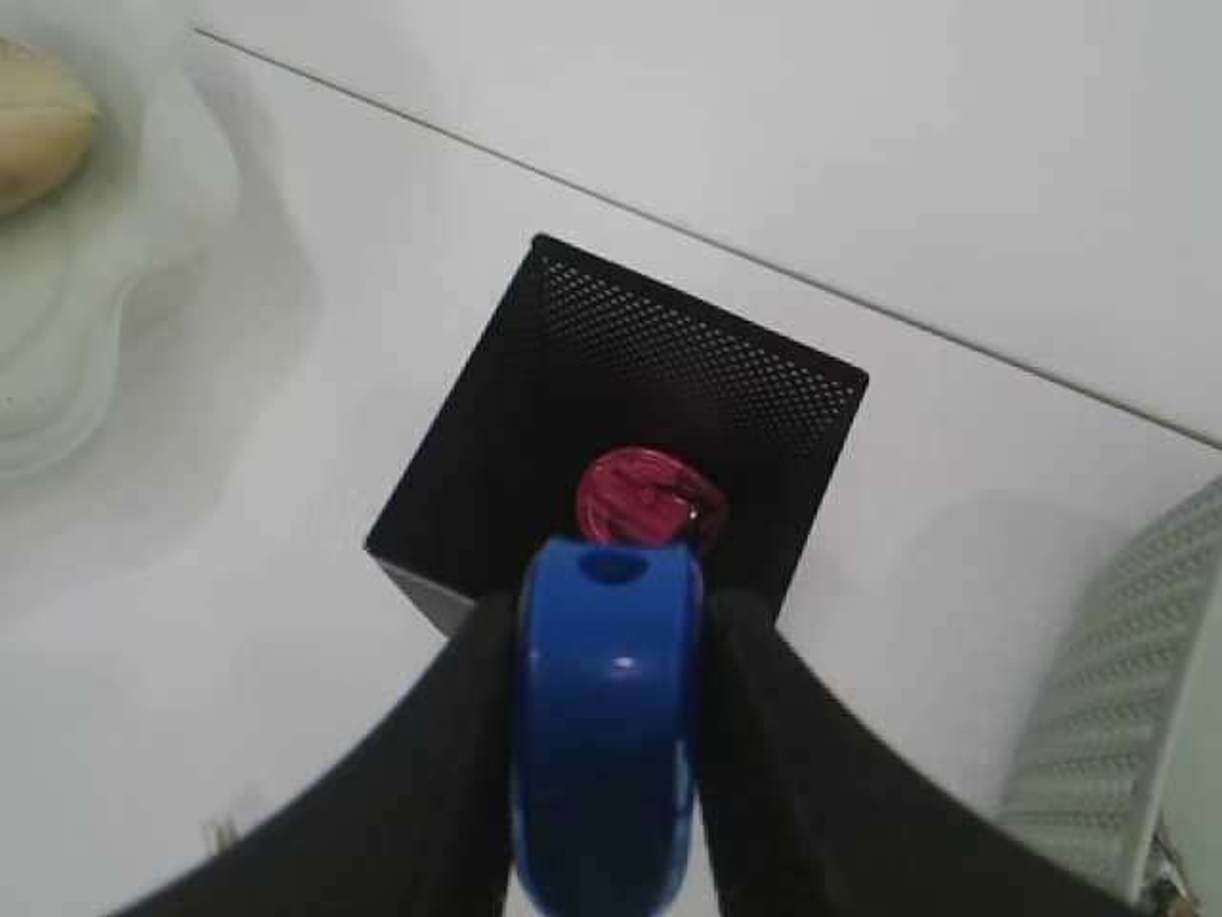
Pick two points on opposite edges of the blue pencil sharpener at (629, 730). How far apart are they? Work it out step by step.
True size ≈ 1.9 cm
Endpoints: (513, 724), (692, 734)
Apparent size = √((692 − 513)² + (734 − 724)²) = 179 px
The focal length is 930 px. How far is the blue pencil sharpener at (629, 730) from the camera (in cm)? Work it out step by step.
Depth = focal length × true size ÷ apparent size = 930 × 1.9 ÷ 179 = 9.9 cm
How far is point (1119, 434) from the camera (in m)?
0.29
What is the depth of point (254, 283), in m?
0.30
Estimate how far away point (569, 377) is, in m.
0.24
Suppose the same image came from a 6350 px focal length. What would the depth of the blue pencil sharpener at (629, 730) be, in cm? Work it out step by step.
Depth = focal length × true size ÷ apparent size = 6350 × 1.9 ÷ 179 = 67.4 cm
